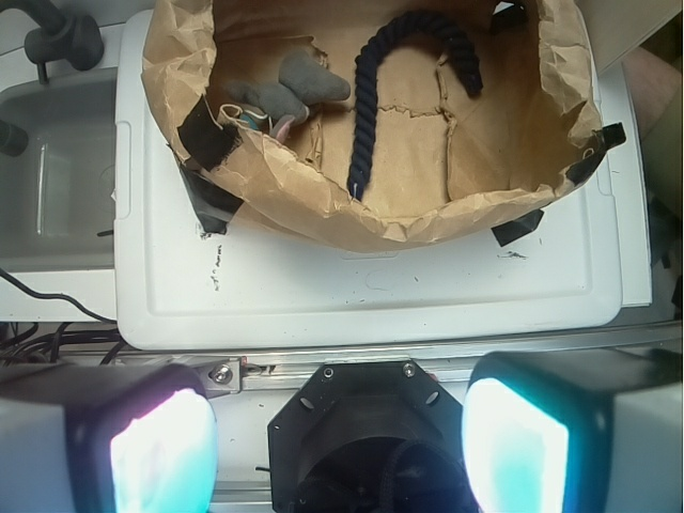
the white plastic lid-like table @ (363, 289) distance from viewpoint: 28.0 centimetres
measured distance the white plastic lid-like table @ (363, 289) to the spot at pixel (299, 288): 5.1 centimetres
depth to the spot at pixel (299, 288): 28.1 centimetres
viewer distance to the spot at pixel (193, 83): 17.1 centimetres
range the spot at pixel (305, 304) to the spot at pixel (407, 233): 13.8 centimetres
